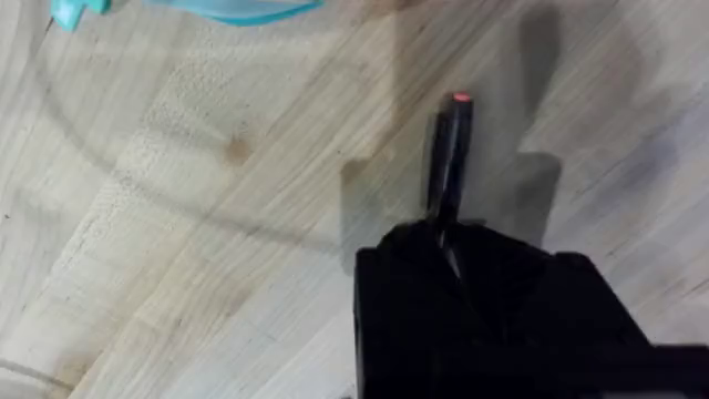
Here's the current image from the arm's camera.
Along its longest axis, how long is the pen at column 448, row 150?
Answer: around 7.0 cm
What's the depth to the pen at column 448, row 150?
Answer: Roughly 19.0 cm.
